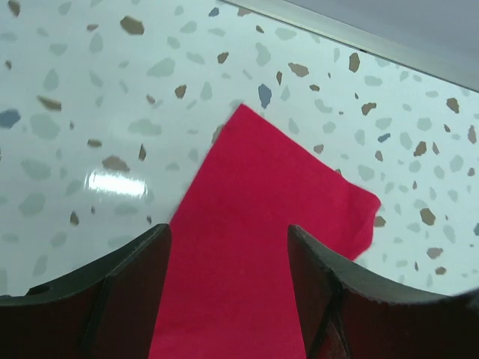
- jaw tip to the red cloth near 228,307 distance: 0.123 m.
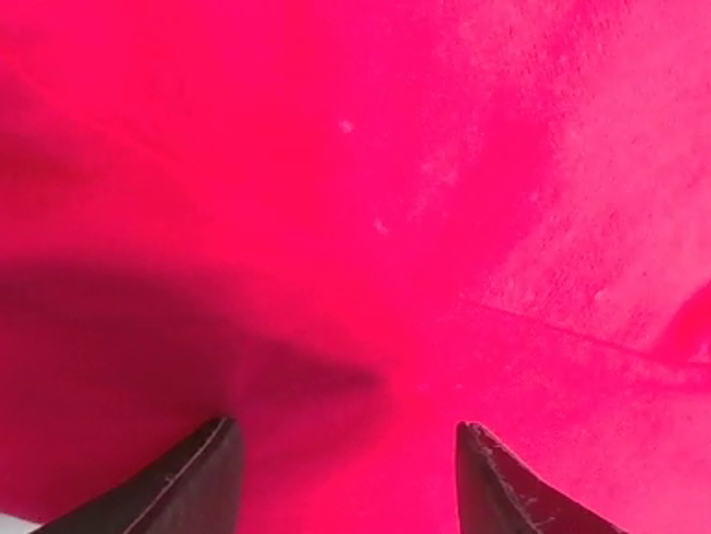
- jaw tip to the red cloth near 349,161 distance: 0.055 m.
